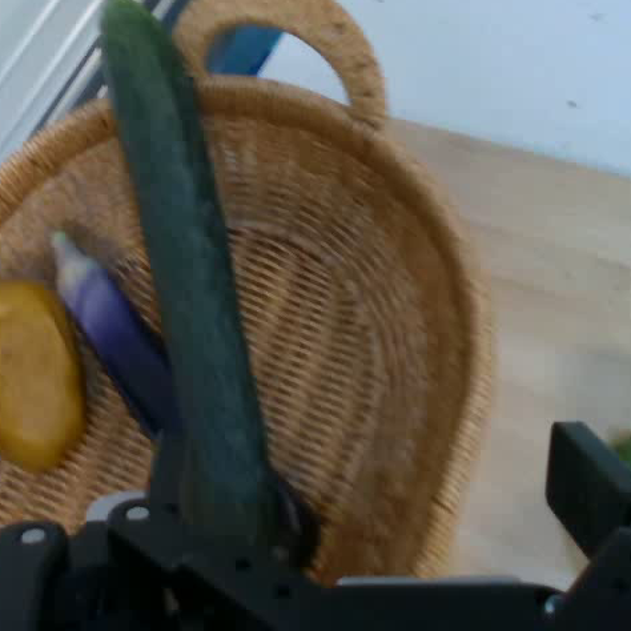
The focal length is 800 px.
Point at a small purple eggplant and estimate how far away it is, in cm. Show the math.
Pixel: (116, 336)
Endpoints: (92, 347), (140, 316)
Size in the image = √((140 - 92)² + (347 - 316)²) = 57 px
Real size ≈ 2.9 cm
Depth = focal length × real size / size in the image = 800 × 2.9 / 57 = 40.7 cm
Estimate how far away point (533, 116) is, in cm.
44.3
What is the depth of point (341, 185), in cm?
40.0
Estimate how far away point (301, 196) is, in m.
0.418
